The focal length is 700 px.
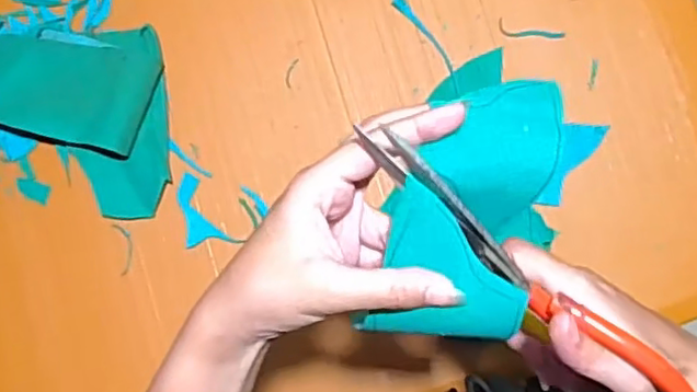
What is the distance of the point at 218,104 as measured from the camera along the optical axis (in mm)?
604

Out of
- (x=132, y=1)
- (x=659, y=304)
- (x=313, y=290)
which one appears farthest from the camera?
(x=132, y=1)

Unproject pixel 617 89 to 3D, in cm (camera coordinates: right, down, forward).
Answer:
(22.6, -9.0, 58.3)

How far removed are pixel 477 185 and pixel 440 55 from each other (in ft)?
1.02

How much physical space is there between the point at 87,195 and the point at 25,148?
71 mm

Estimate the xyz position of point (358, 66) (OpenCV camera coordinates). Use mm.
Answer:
(9, -112, 602)

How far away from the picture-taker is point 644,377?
0.30m

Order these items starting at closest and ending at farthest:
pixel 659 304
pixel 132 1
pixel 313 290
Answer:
pixel 313 290, pixel 659 304, pixel 132 1

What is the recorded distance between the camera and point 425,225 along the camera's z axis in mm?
303

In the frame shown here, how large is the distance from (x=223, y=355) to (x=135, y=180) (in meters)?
0.31

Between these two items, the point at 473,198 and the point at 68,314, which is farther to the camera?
the point at 68,314

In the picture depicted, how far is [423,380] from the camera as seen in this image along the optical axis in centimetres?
56.0

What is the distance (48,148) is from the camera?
609 millimetres

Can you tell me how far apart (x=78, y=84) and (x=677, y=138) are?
50.8 centimetres

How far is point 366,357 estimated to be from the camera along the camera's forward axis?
0.56m

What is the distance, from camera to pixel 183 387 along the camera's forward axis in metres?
0.32

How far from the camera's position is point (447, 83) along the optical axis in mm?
592

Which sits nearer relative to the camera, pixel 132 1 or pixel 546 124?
pixel 546 124

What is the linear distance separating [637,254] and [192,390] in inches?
15.85

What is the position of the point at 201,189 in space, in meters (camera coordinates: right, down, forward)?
(-0.126, -0.005, 0.597)

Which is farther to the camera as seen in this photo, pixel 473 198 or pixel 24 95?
pixel 24 95

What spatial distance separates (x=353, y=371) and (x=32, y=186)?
320mm

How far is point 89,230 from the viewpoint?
1.957 ft
